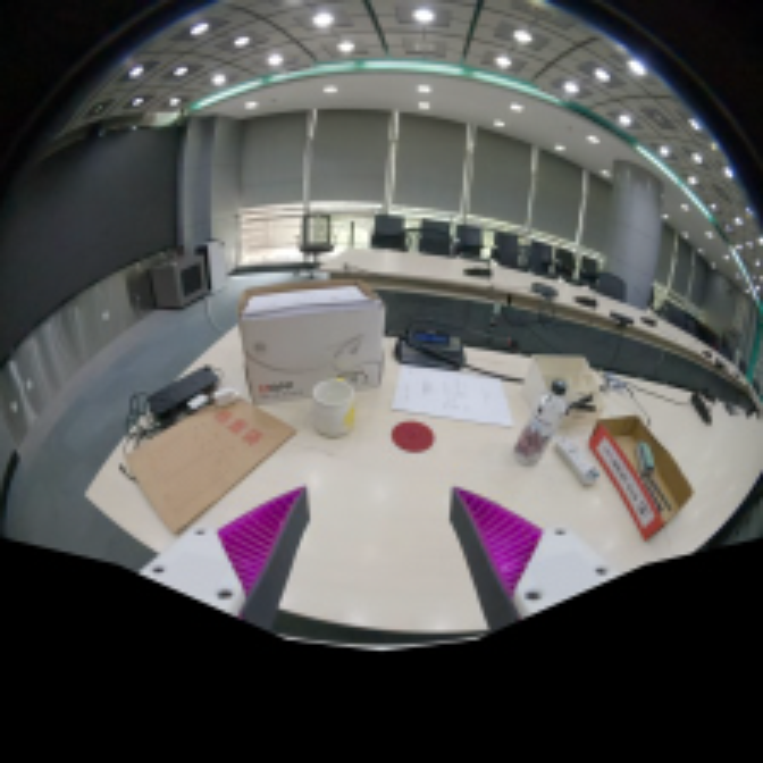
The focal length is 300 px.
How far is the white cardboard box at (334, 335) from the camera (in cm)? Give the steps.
Actual span ≈ 30.9 cm
Edge pixels: (242, 347), (384, 330)
Span in the image = √((384 − 242)² + (347 − 330)²) = 143 px
Distance = focal length × actual span / span in the image = 300 × 30.9 / 143 = 64.8 cm
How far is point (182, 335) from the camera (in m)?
2.587
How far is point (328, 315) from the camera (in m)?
0.585
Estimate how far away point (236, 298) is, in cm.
347.4
